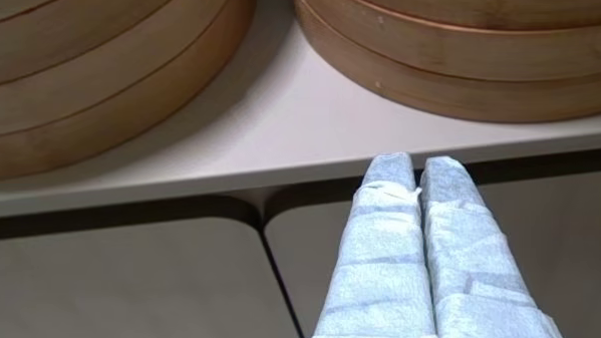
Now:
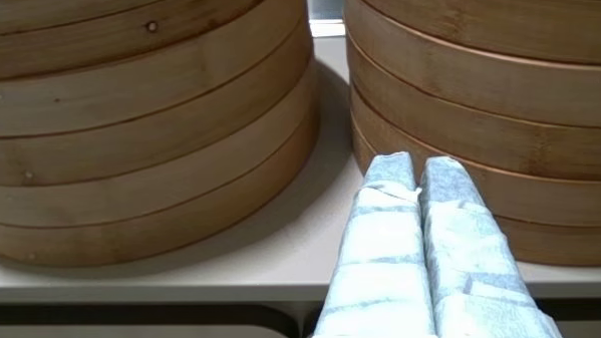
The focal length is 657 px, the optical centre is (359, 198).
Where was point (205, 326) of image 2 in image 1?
[159, 224]
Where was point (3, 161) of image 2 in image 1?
out of view
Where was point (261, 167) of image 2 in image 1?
[193, 47]
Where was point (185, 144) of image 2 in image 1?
[99, 32]
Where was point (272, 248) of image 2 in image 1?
[221, 132]
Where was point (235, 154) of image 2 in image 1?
[160, 36]
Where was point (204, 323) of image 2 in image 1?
[157, 221]
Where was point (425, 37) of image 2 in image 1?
out of view
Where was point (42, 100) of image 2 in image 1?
out of view
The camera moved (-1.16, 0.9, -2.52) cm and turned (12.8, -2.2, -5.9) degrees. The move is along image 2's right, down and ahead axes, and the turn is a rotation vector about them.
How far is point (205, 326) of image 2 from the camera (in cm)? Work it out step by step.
In image 1: (159, 224)
Lens distortion: small
Without the rotation = (159, 224) rotated by (-12.8, 2.2, 5.9) degrees = (171, 353)
Disparity in x = 171 - 205 = -34 px
Pixels from centre = 171 - 359 = -188 px
Depth = (focal length × move right - pixels from centre × move ahead) / disparity = (657 × (-1.16) - (-188) × (-2.52)) / (-34) = (-762.12 - 473.76) / (-34) = -1235.88 / (-34) = 36.3 cm
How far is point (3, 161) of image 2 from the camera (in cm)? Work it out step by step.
In image 1: out of view, so can't triangulate
Depth ≈ 31.2 cm
